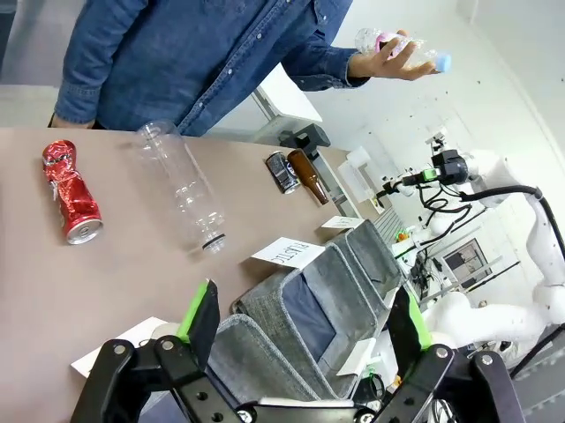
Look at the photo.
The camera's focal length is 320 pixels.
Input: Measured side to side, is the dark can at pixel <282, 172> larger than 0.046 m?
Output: Yep
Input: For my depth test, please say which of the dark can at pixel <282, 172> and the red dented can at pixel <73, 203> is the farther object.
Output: The dark can, I'd say.
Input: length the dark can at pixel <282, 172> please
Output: Approximately 0.114 m.
